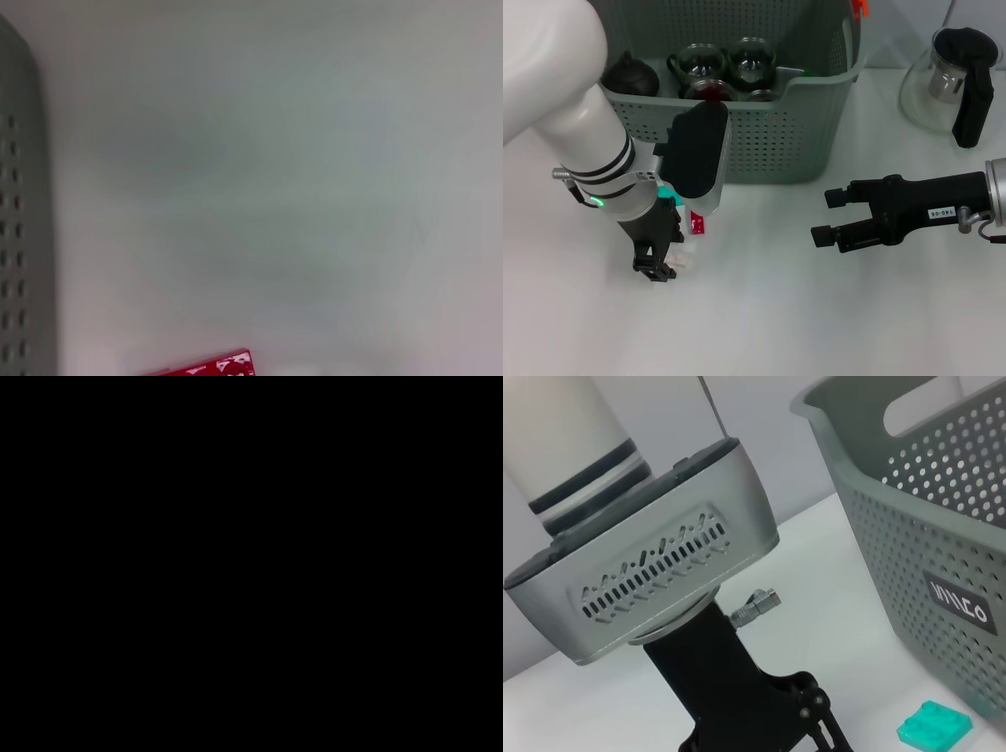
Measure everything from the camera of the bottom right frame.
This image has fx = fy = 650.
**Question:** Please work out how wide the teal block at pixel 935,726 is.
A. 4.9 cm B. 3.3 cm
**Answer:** B. 3.3 cm

